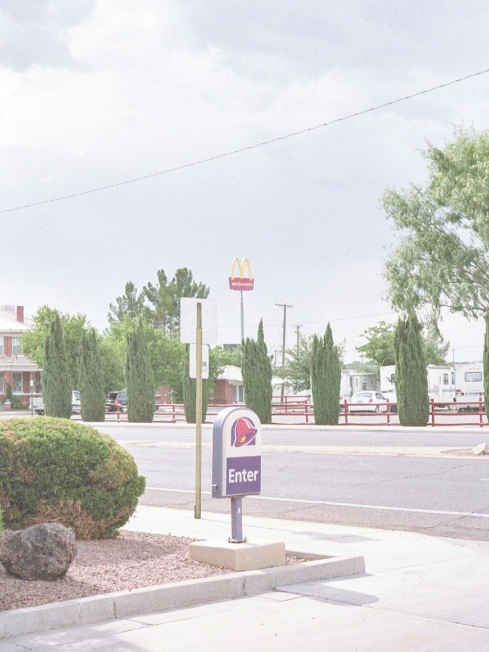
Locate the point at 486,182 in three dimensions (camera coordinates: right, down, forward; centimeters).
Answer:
(612, -363, 2131)

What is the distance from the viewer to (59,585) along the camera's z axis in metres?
6.62

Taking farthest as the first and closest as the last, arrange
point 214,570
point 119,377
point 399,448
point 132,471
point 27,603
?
point 119,377, point 399,448, point 132,471, point 214,570, point 27,603

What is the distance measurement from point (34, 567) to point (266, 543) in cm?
211

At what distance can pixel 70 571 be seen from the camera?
7.10 m

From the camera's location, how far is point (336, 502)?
12.8 metres

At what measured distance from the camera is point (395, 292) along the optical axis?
84.8 ft

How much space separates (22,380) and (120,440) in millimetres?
53355

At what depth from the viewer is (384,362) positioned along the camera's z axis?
7386 centimetres

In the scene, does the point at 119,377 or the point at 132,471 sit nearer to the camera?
the point at 132,471

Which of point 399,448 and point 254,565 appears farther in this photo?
point 399,448

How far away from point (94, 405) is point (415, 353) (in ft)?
62.2

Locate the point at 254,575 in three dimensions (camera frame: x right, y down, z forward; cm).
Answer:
(9, 211, 712)

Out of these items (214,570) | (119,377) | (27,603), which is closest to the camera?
(27,603)

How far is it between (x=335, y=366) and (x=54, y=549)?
30.5 m

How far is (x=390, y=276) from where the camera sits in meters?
26.0

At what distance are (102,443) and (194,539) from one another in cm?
152

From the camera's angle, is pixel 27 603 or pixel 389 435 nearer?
pixel 27 603

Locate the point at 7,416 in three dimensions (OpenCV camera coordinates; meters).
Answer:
(-17.09, 6.50, 60.63)

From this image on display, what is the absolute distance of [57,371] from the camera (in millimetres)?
44924

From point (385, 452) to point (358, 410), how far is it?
30.8 metres

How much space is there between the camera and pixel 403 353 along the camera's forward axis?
111 ft

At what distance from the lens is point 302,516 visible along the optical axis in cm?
1153
